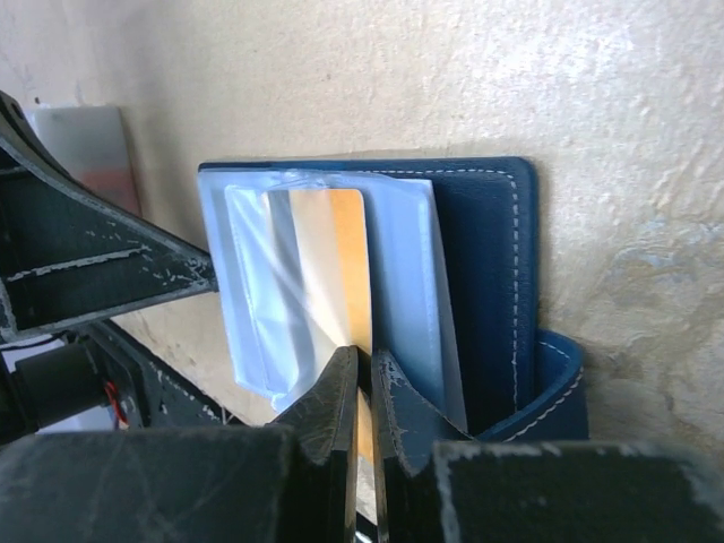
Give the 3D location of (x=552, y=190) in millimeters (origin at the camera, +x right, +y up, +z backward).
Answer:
(41, 17, -104)

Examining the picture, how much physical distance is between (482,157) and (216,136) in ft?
0.423

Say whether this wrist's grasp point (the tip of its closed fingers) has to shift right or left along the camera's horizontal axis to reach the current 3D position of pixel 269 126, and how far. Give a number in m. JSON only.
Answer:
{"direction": "left", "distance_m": 0.034}

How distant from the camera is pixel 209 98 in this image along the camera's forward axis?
7.83 inches

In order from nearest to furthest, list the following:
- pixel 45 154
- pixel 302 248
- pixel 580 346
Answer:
1. pixel 580 346
2. pixel 302 248
3. pixel 45 154

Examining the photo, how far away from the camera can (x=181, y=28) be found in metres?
0.201

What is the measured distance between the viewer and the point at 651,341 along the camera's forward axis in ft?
0.319

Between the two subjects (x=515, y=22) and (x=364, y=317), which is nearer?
(x=515, y=22)

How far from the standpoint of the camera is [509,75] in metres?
0.105

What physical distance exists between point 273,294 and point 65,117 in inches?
6.59

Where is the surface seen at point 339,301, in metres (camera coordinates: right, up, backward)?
(-0.007, -0.009, -0.150)

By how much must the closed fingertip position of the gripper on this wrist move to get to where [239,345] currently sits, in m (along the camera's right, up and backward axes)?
(-0.053, -0.003, -0.059)

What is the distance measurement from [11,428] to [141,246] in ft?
0.897

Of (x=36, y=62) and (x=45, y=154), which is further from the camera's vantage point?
(x=36, y=62)

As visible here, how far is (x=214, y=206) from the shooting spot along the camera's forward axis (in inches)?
7.69

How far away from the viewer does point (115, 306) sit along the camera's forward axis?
0.666 feet

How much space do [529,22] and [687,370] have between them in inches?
3.00

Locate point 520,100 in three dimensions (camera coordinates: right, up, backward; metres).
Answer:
(0.034, 0.037, -0.104)

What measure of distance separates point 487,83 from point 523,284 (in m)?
0.046

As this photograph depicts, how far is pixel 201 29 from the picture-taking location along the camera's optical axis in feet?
0.622

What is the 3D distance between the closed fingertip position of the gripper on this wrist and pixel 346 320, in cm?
1.5

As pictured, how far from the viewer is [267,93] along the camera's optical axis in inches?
6.67

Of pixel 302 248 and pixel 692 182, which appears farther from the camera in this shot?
pixel 302 248

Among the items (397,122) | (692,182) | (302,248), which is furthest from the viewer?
(302,248)

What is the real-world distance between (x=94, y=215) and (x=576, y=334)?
0.185 metres

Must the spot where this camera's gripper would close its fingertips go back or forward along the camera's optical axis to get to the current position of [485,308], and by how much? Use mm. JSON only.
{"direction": "back", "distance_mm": 27}

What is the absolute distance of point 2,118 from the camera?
191mm
